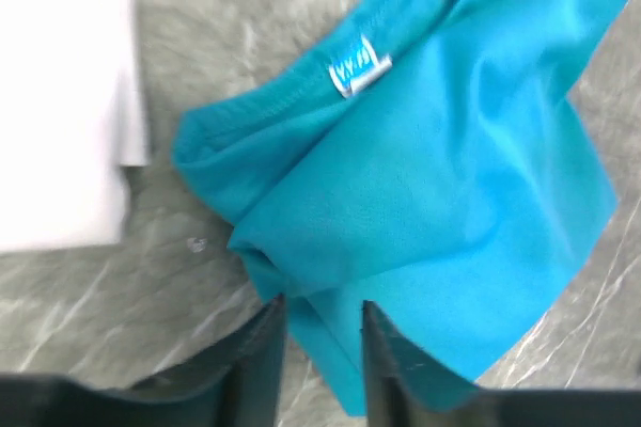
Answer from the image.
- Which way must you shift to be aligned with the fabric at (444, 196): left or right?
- Hmm, right.
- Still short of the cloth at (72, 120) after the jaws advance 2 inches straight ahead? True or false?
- false
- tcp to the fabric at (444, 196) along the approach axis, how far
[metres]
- Looks like 0.058 metres.
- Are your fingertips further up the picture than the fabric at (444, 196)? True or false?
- False.
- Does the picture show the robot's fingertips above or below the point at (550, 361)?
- In the picture, the robot's fingertips are above the point at (550, 361).
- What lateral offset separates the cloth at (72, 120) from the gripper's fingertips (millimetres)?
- Around 78 millimetres left.
